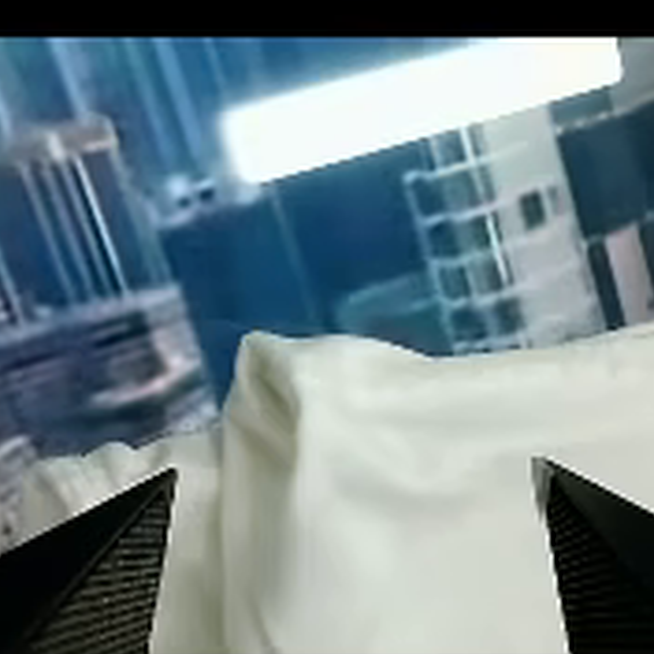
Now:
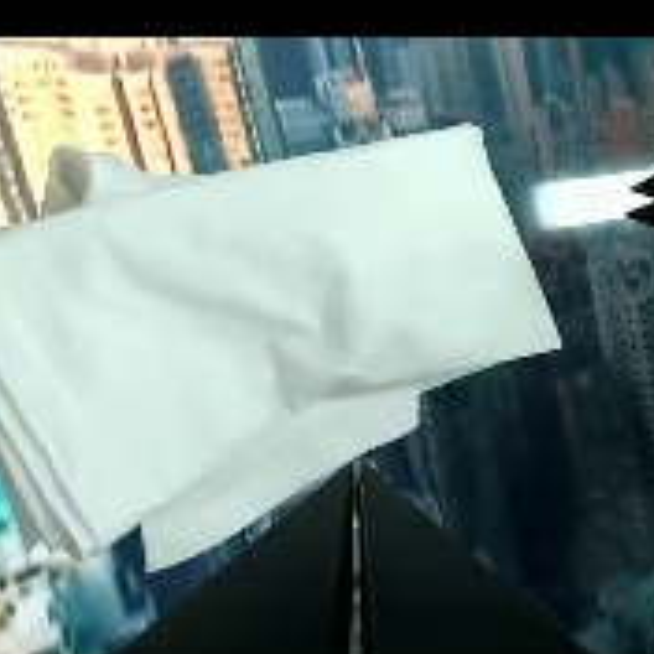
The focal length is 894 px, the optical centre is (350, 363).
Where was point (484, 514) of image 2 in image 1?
out of view
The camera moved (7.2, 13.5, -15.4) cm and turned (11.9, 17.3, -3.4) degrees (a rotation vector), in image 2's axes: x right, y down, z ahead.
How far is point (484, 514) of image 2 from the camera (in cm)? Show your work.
Same point in image 1: out of view, so can't triangulate
Estimated depth: about 54.4 cm
